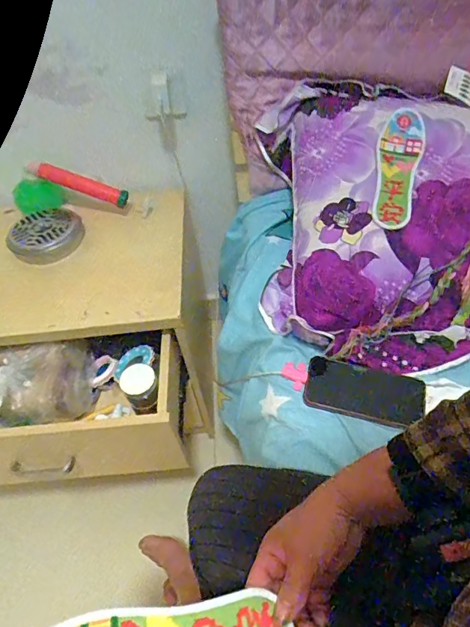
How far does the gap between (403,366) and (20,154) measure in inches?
33.10

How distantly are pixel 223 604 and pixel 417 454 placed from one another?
191 mm

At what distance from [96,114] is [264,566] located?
0.843 metres

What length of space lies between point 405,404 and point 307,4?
0.622m

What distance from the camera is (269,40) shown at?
70.3 cm

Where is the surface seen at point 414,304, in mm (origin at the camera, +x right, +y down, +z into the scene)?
(257, -13, 612)

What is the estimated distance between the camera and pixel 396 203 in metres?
0.633

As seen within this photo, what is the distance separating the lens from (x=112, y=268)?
0.818 metres

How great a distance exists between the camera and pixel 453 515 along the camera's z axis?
0.322 metres

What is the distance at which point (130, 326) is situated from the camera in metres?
0.719

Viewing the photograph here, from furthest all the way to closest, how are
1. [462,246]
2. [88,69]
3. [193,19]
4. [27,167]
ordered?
[27,167]
[88,69]
[193,19]
[462,246]

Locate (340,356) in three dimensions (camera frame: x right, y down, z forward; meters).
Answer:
(0.151, 0.062, 0.612)

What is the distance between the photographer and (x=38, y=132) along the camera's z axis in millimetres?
866

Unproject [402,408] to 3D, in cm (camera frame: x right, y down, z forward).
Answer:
(22.3, 12.6, 57.0)

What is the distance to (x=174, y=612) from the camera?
316 millimetres

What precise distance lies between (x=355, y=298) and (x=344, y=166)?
0.699 ft

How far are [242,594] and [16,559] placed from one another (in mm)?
969

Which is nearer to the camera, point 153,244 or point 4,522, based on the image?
point 153,244

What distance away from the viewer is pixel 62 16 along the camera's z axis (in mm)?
748

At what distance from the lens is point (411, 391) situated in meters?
0.584

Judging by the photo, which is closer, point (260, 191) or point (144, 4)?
point (144, 4)

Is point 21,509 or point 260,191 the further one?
point 21,509

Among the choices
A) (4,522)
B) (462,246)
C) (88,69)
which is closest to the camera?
(462,246)
